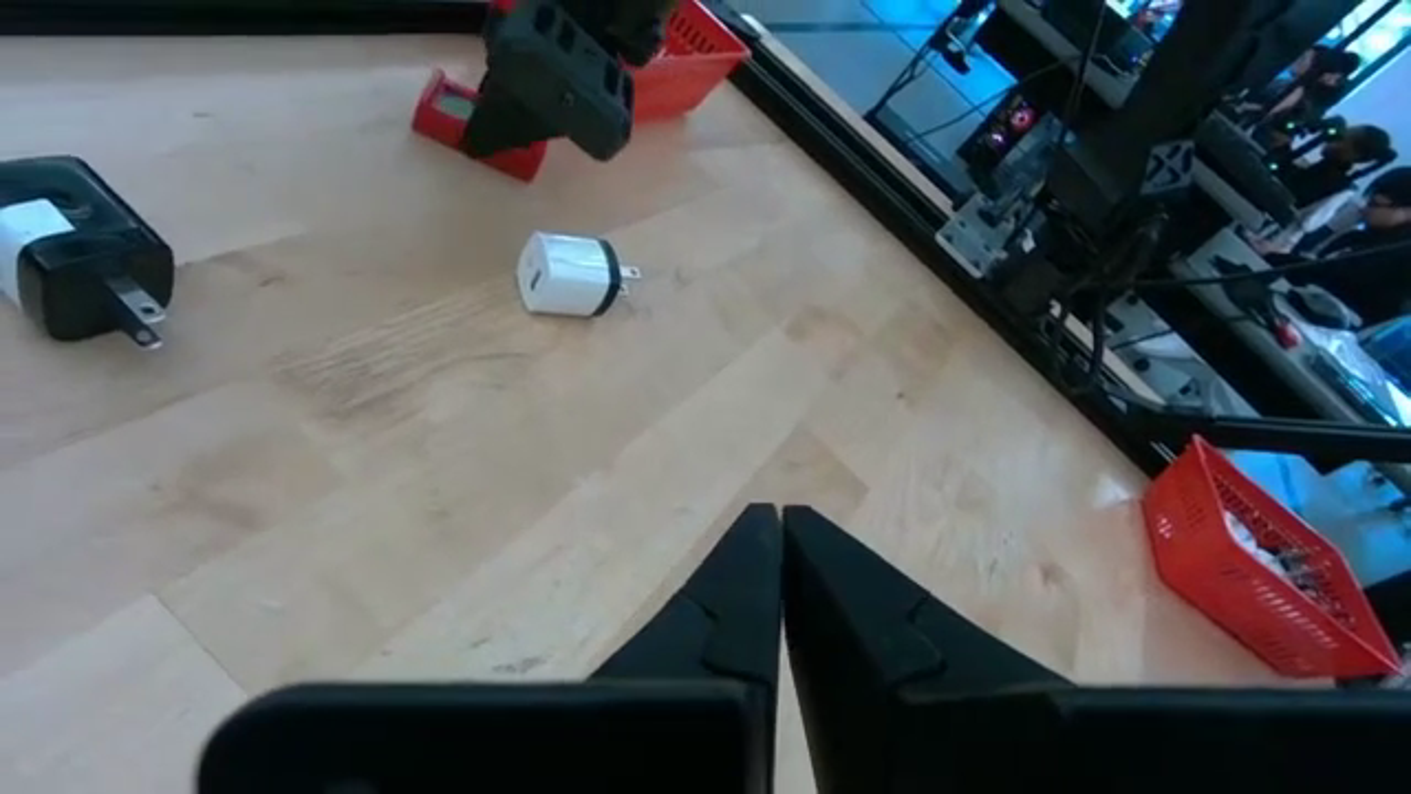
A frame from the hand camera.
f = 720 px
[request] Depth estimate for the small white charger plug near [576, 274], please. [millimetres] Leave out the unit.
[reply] 296
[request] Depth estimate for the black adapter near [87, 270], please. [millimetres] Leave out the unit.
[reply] 186
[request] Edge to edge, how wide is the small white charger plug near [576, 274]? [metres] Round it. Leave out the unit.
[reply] 0.05
